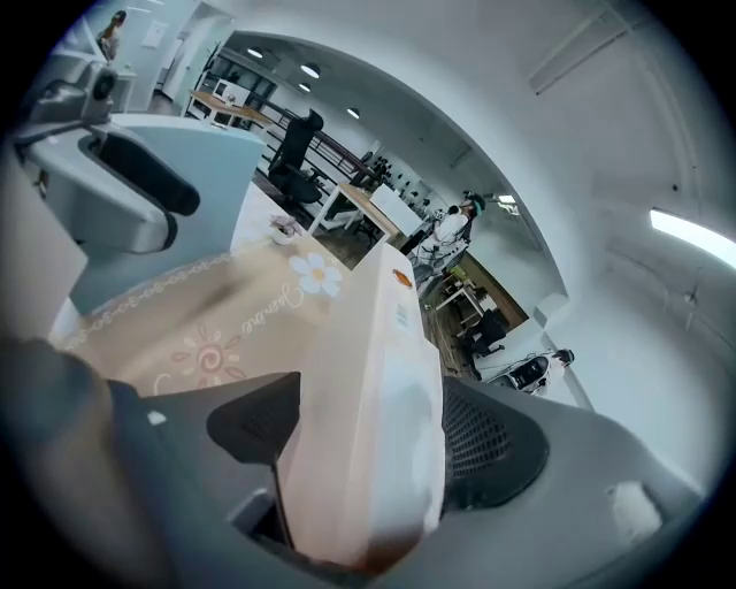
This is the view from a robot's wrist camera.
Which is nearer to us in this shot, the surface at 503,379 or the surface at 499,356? The surface at 503,379
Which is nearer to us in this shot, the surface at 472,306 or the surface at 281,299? The surface at 281,299
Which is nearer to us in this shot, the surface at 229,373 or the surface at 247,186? The surface at 229,373
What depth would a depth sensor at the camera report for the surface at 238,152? 181 mm
